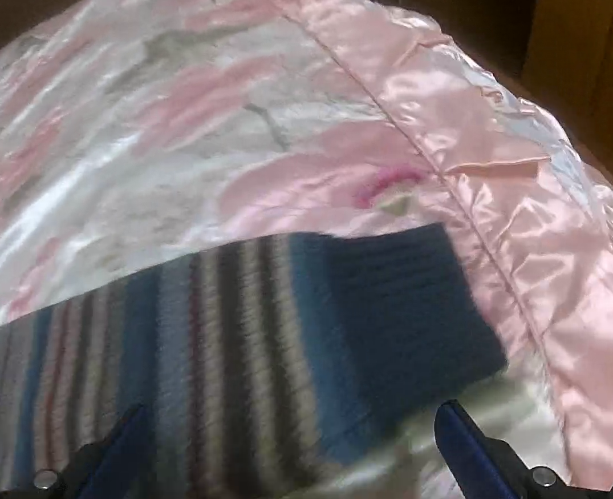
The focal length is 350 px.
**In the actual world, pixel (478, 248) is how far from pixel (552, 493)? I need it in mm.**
142 mm or so.

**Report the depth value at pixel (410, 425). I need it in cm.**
13.3 cm or so.

